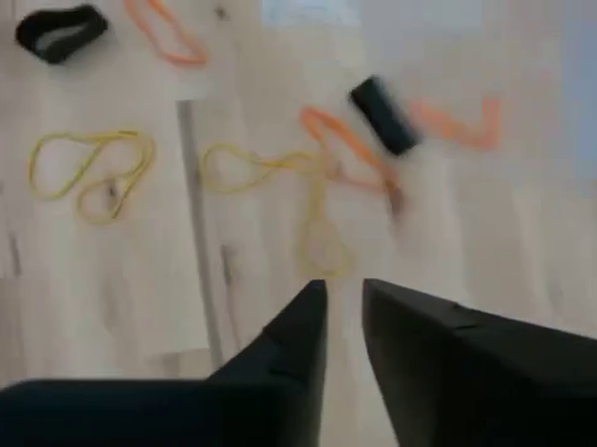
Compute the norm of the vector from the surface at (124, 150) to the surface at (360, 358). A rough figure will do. Straight line: 0.21 m.
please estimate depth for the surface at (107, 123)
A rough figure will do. 0.27 m from the camera.
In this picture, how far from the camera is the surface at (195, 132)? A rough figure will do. Estimated at 0.27 m.
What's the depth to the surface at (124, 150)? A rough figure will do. Depth: 0.27 m.
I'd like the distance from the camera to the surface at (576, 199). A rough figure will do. It's about 0.27 m away.
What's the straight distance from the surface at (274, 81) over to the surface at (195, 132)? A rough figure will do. 0.06 m
